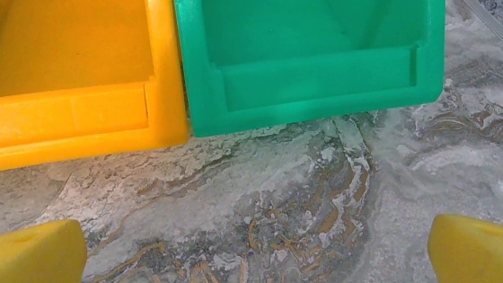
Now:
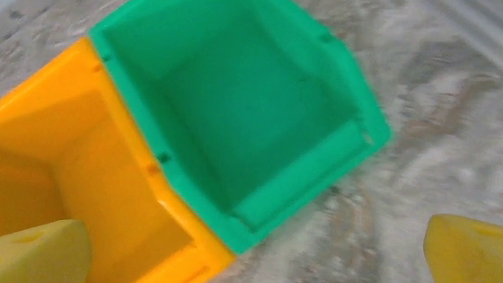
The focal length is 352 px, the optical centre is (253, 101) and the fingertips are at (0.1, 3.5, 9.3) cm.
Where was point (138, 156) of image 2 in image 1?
out of view
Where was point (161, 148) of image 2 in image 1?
out of view
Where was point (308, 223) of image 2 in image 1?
[288, 162]
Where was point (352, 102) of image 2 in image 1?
[418, 23]
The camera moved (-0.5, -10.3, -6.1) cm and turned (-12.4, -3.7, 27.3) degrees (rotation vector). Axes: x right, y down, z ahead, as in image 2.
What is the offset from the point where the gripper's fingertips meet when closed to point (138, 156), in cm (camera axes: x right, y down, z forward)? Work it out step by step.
Match in image 1: out of view, so can't triangulate
Estimated depth ≈ 19.9 cm
Right of the camera = (x - centre x) · depth / focal length = (138 - 253) · 19.9 / 352 = -6.5 cm
Down from the camera = (y - centre y) · depth / focal length = (156 - 101) · 19.9 / 352 = 3.1 cm
From the fingertips = (right, down, depth) - fingertips = (-6.5, 3.1, 19.9) - (0.1, 3.5, 9.3) = (-6.6, -0.4, 10.6) cm
Between the fingers? no
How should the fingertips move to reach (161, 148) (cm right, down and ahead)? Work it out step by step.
Match in image 1: out of view, so can't triangulate
Estimated depth ≈ 19.5 cm
Right of the camera = (x - centre x) · depth / focal length = (161 - 253) · 19.5 / 352 = -5.1 cm
Down from the camera = (y - centre y) · depth / focal length = (148 - 101) · 19.5 / 352 = 2.6 cm
From the fingertips = (right, down, depth) - fingertips = (-5.1, 2.6, 19.5) - (0.1, 3.5, 9.3) = (-5.2, -0.9, 10.2) cm
Between the fingers? no
